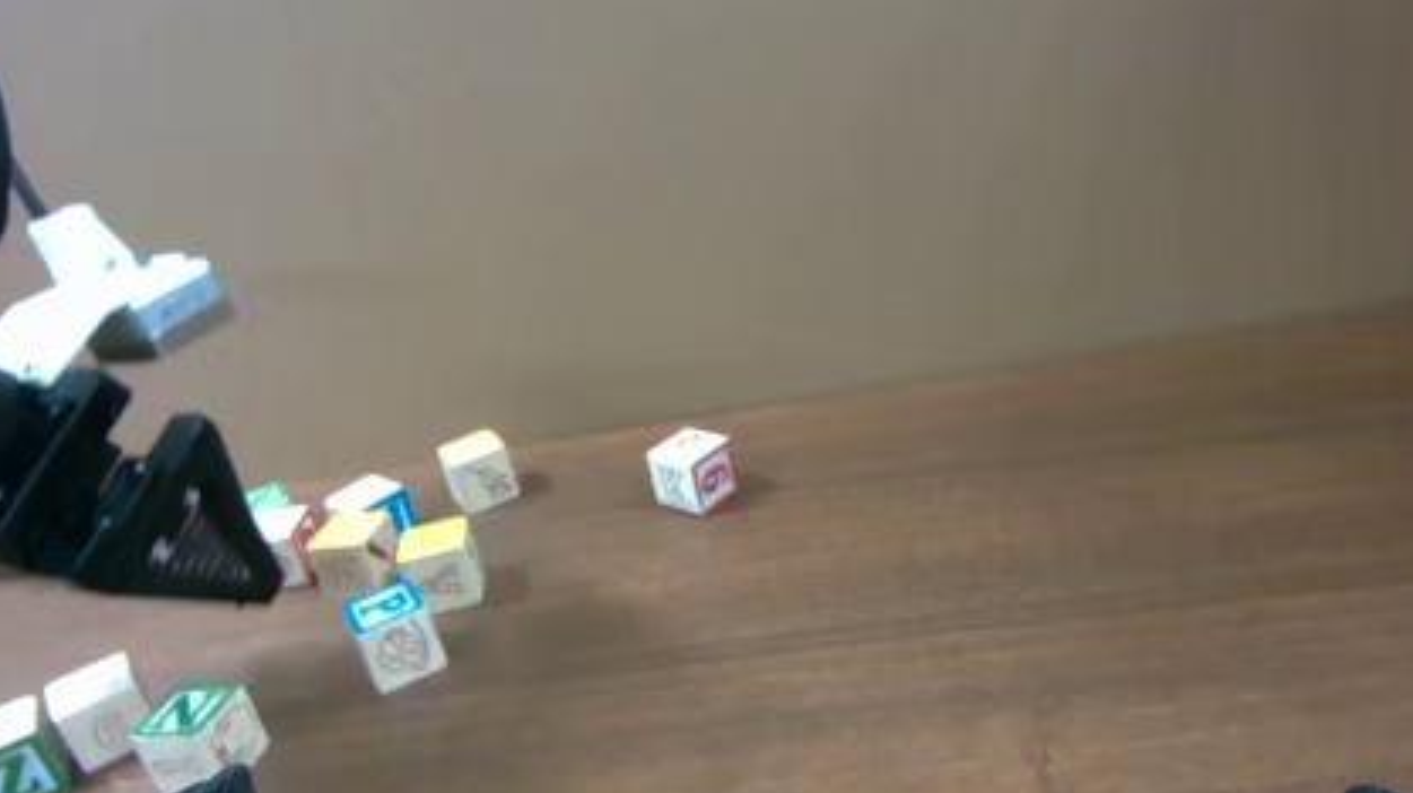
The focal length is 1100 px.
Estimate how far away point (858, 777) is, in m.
0.36
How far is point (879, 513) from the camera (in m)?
0.50
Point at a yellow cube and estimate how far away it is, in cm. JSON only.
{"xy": [438, 557], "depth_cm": 48.1}
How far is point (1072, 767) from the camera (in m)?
0.34
